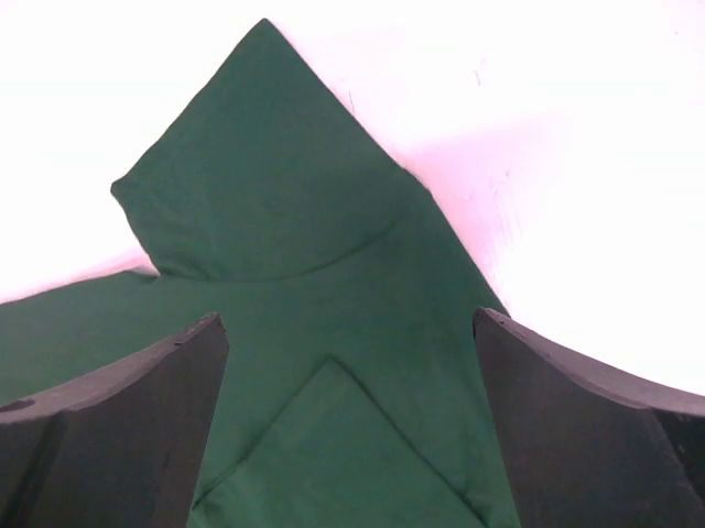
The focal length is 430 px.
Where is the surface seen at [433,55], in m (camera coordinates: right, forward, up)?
(0.058, 0.305, 0.153)

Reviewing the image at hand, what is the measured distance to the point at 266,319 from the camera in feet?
1.090

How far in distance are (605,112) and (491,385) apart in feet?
0.788

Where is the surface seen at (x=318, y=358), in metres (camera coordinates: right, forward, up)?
(-0.025, 0.325, -0.067)

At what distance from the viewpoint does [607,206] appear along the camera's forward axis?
28.1 cm

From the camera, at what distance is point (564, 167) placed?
11.27 inches

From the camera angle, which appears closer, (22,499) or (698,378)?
(22,499)

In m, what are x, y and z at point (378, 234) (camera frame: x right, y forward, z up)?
(0.019, 0.308, 0.025)

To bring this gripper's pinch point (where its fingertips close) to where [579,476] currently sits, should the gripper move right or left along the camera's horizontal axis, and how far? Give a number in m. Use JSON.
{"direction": "right", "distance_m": 0.045}

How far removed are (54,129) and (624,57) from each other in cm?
46.2

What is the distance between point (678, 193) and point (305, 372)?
283 millimetres

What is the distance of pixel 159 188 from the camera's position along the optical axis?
352 millimetres

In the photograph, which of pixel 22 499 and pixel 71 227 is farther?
pixel 71 227

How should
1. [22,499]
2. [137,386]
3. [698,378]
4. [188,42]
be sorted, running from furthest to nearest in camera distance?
1. [188,42]
2. [698,378]
3. [137,386]
4. [22,499]

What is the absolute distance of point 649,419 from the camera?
62mm

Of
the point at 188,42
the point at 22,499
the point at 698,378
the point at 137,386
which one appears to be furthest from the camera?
the point at 188,42

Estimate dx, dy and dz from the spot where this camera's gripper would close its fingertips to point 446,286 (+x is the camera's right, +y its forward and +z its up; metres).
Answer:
(0.068, 0.153, 0.006)

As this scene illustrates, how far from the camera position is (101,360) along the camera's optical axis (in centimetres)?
35.8

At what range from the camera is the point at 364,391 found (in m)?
0.320

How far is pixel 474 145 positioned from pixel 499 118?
0.98 inches

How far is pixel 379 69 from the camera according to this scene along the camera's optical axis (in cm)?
31.4

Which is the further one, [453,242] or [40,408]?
[453,242]

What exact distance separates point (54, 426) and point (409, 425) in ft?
0.913

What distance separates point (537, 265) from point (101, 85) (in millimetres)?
390

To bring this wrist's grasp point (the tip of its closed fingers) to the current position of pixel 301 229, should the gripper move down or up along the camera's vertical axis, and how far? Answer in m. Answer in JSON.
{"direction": "up", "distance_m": 0.048}

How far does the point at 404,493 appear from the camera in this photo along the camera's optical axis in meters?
0.317

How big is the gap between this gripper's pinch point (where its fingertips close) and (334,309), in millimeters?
172
